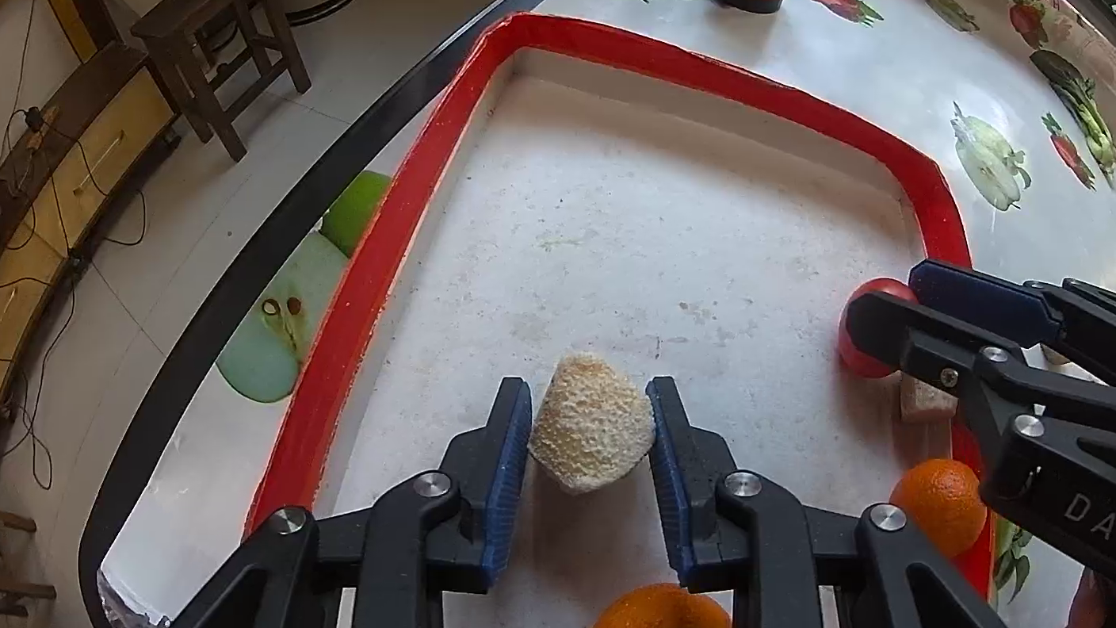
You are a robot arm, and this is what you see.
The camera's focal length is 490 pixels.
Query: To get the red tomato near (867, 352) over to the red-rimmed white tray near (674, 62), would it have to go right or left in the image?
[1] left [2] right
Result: [1] left
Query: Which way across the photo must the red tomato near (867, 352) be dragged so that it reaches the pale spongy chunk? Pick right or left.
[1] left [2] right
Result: [1] left
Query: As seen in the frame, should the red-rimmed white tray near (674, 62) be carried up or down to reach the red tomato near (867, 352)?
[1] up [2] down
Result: [2] down
